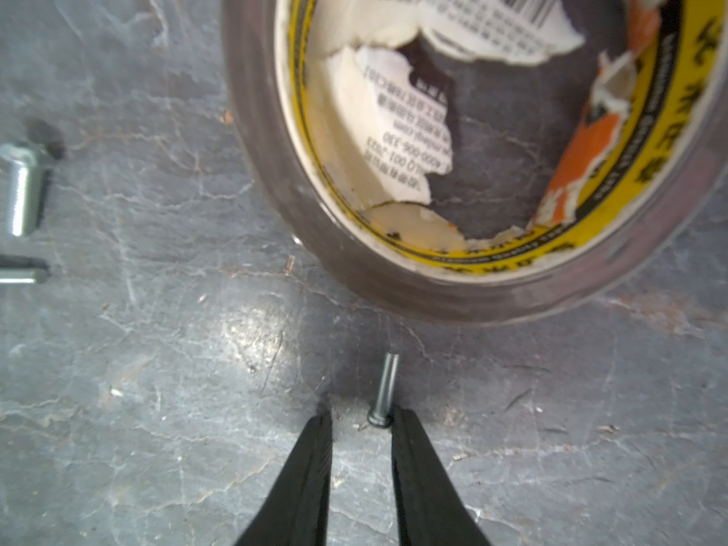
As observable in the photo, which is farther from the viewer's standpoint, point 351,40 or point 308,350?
point 308,350

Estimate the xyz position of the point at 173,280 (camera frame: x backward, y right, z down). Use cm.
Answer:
(-8.8, -5.5, 0.2)

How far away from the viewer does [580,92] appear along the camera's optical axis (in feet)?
0.238

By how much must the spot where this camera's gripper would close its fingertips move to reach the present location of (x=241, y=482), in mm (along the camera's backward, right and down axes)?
(-10, -42, 19)

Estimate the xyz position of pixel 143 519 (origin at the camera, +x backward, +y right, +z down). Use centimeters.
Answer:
(-11.1, -7.9, 8.2)

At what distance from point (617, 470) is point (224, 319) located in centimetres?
13.7

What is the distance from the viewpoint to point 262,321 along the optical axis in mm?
91

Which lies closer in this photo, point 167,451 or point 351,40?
point 351,40

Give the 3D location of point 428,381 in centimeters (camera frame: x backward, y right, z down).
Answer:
(-9.6, 2.0, 3.1)

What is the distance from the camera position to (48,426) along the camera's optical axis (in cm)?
10.1

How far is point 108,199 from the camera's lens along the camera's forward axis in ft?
0.269

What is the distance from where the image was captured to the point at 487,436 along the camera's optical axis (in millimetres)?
102

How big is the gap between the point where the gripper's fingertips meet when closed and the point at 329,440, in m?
0.012

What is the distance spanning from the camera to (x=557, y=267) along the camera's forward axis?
65 mm

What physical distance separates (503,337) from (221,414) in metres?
0.092

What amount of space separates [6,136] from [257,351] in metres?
0.084

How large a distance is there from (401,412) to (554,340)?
5.0 centimetres

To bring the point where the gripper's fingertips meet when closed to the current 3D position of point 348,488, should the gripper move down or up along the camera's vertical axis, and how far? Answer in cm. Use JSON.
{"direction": "down", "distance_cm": 2.1}

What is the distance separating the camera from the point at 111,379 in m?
0.097

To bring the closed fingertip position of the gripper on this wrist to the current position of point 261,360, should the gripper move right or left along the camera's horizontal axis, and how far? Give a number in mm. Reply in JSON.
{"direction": "left", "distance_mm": 32}

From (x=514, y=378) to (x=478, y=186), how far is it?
57 mm

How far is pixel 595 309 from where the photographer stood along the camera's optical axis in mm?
90

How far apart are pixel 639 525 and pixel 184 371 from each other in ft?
0.537

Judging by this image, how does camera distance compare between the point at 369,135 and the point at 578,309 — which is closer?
the point at 369,135

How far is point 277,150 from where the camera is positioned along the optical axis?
60 mm
